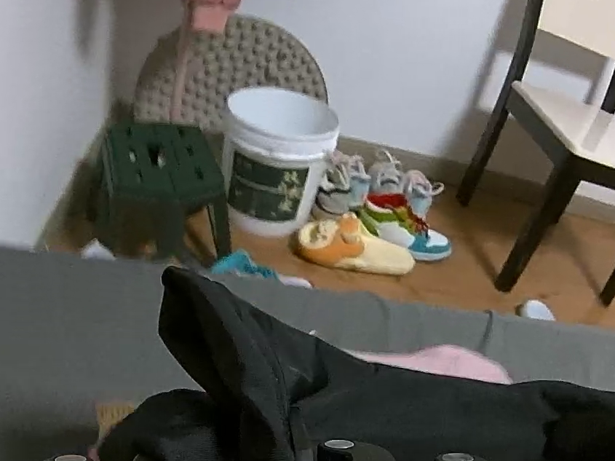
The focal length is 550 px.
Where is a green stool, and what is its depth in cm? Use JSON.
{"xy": [162, 170], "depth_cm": 84.8}
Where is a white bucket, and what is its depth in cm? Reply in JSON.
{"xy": [280, 134], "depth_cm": 92.1}
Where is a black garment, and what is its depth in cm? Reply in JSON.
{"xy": [255, 387], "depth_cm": 10.3}
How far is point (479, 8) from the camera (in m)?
1.075
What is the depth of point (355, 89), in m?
1.243
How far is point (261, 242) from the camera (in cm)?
104.6
